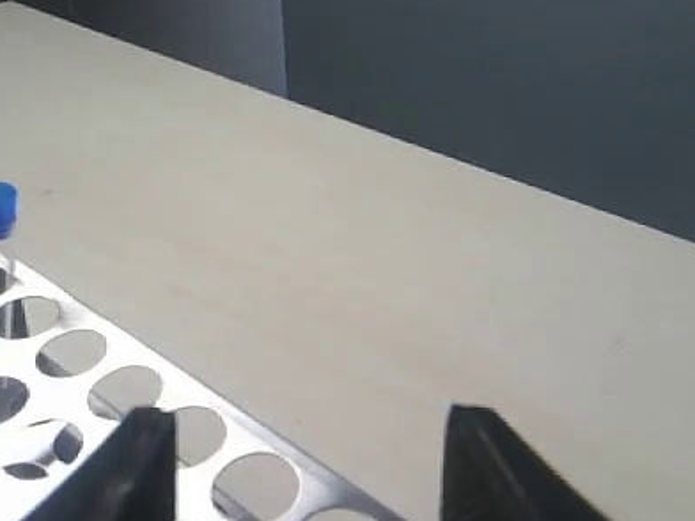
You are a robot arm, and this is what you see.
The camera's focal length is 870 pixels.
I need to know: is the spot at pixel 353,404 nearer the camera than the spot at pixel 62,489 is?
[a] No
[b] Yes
a
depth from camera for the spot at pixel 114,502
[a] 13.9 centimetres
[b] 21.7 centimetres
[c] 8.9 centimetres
c
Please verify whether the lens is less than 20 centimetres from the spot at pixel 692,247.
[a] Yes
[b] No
b
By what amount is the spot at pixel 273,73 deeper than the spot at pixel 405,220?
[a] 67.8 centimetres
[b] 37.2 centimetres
a
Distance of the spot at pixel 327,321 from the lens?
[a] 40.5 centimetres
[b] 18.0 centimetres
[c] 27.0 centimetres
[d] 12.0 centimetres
a
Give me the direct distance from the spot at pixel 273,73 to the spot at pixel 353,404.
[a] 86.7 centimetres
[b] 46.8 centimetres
a
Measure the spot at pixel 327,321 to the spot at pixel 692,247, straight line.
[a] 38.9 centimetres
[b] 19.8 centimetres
b
